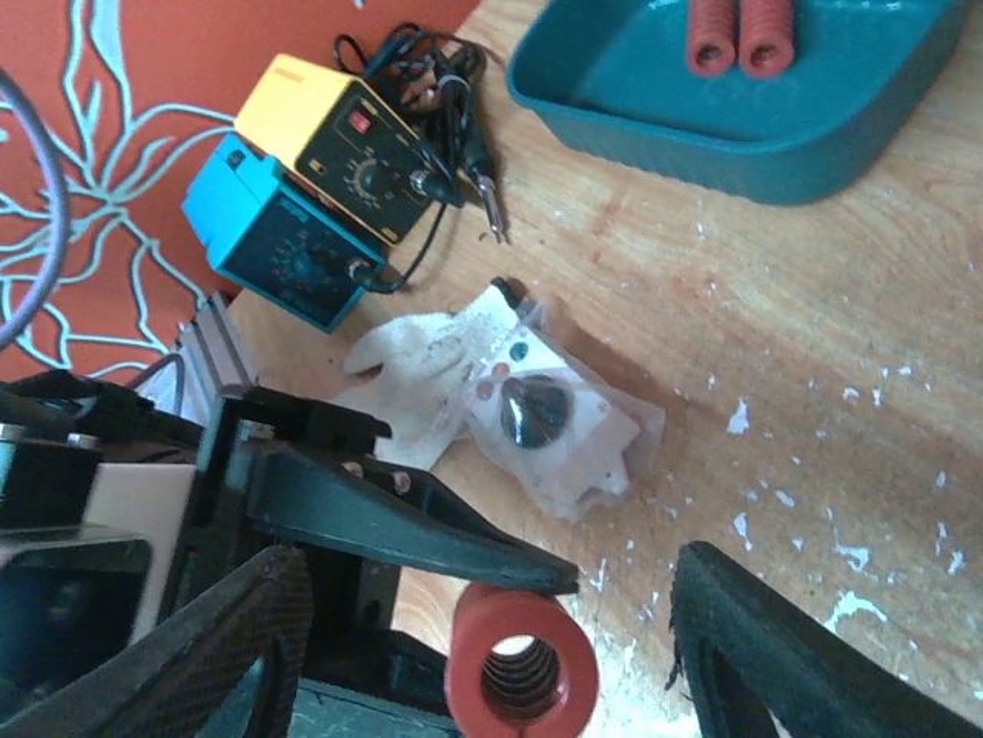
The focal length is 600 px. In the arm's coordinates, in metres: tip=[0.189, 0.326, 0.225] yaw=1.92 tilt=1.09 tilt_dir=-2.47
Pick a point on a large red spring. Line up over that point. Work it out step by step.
Large red spring: pixel (756, 29)
Spot straight below the gripper: (759, 658)
Error right in the image: about 0.077 m
Error up in the image: about 0.326 m
Image right, in the arm's axes = (cos(yaw), sin(yaw)) = (cos(1.92), sin(1.92)) = (-0.342, 0.940)
Image up, in the arm's axes = (-sin(yaw), cos(yaw)) = (-0.940, -0.342)
Move = error right * image right + error up * image up = 0.077 * (-0.342, 0.940) + 0.326 * (-0.940, -0.342) = (-0.333, -0.039) m
Goal = tip + move = (0.189, 0.326) + (-0.333, -0.039) = (-0.144, 0.287) m
Length of the move = sqrt((-0.333)^2 + (-0.039)^2) = 0.335 m
Lined up to begin with (within 0.02 m)? 0.335 >= 0.02, so no
